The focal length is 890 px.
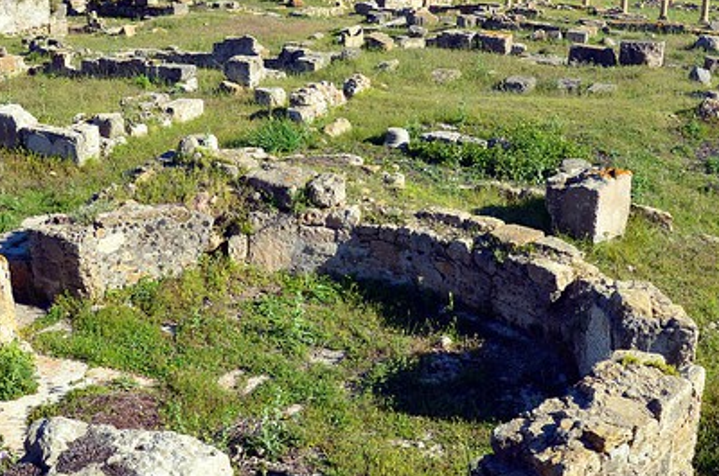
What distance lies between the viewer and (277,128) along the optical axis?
14318mm

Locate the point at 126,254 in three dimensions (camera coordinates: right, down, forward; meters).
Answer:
(-2.61, 0.18, 9.96)

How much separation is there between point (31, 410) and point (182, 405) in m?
1.31

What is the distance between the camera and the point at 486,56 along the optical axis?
23.3 metres

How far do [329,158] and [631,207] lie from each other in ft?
13.7

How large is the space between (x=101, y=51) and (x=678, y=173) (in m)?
16.4

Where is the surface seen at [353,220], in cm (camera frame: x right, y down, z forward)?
(-7, -21, 1032)

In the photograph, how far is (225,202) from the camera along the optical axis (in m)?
10.9

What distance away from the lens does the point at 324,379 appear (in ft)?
27.1

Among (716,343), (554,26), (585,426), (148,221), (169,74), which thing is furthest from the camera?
(554,26)

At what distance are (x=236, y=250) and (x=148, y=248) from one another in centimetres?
104

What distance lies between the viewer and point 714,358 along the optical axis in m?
8.09

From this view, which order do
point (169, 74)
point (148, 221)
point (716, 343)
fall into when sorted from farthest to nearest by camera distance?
point (169, 74) > point (148, 221) > point (716, 343)

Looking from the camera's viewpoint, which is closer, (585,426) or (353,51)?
(585,426)

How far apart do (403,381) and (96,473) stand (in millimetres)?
3685

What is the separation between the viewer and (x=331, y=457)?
696cm

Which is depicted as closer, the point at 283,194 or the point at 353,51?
the point at 283,194

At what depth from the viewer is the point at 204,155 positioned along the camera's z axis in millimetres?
11649

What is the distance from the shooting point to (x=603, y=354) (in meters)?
7.97

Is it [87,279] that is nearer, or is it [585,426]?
[585,426]

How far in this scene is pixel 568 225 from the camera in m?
11.0

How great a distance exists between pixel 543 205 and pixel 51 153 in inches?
306

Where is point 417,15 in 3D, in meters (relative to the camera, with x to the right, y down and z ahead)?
(1.95, -7.46, 29.45)
